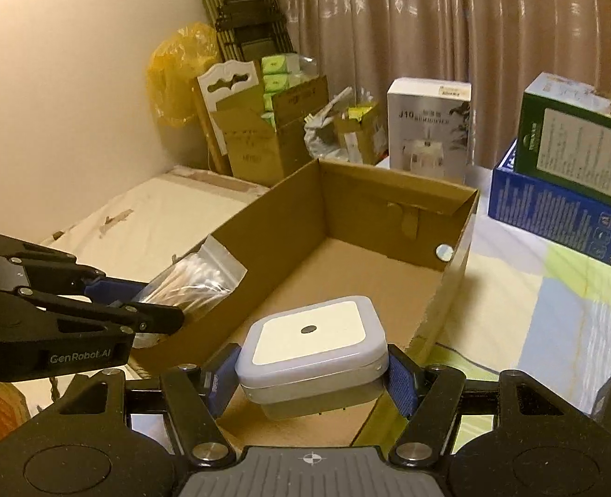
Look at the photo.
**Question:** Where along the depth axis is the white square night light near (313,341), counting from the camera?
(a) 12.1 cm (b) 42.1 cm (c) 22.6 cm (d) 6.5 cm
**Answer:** (a)

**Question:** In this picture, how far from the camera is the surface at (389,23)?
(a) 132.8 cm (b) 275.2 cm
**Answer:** (a)

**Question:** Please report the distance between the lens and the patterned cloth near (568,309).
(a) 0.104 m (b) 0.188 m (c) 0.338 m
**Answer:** (c)

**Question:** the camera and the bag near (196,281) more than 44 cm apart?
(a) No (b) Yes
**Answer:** (a)

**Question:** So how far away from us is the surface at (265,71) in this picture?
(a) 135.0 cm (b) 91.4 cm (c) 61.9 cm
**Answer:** (a)

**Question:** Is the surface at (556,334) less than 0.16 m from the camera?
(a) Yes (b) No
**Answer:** (b)

